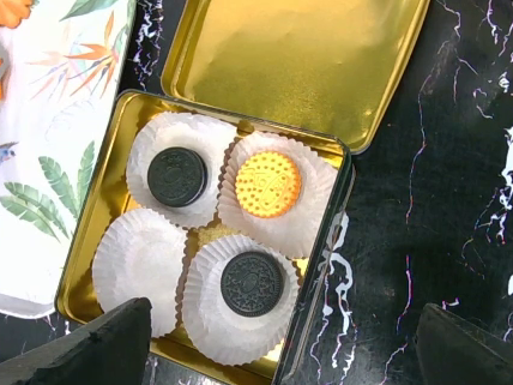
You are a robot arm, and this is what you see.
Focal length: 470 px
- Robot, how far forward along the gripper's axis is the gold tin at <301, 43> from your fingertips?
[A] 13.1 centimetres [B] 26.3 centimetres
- B
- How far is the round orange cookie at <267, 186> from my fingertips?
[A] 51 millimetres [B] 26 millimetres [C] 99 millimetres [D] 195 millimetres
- D
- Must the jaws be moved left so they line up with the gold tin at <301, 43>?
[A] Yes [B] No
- B
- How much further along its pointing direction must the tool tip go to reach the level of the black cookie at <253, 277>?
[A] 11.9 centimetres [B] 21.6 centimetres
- A
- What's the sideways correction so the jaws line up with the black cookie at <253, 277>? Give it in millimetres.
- left by 19 millimetres
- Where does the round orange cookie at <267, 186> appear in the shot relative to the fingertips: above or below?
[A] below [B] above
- B
